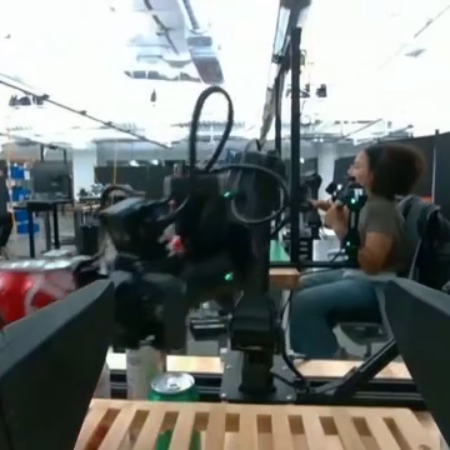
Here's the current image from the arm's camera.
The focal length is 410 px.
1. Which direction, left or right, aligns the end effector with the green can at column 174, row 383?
From what I can see, left.
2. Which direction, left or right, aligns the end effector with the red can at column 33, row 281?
From what I can see, left.
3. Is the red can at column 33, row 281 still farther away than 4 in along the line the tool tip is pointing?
yes
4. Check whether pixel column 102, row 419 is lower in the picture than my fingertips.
Yes.
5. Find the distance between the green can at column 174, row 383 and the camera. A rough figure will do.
The depth is 20 in.
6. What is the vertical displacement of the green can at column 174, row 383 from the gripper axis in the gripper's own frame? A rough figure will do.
It's 12 in down.
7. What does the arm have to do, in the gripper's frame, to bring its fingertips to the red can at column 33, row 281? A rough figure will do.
Move the gripper 7 in left, 4 in down and 8 in forward.
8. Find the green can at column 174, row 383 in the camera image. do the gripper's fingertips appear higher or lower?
The gripper's fingertips are higher in the camera image.
